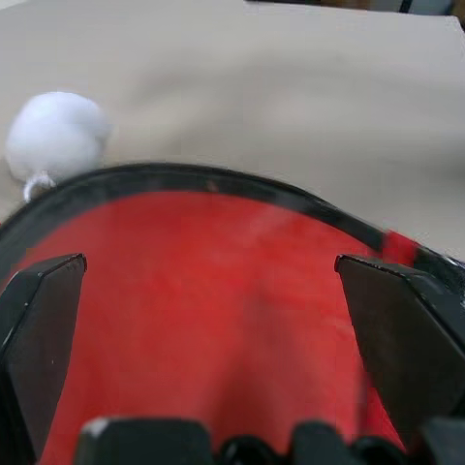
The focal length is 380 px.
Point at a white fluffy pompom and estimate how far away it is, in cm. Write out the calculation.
Pixel: (59, 133)
Endpoints: (6, 161), (103, 113)
Apparent size = sqrt((103 - 6)^2 + (161 - 113)^2) = 108 px
Physical size ≈ 6.5 cm
Depth = focal length * physical size / apparent size = 380 * 6.5 / 108 = 22.9 cm
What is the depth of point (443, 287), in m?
0.073
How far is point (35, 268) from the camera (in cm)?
8.1
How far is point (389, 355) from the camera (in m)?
0.078
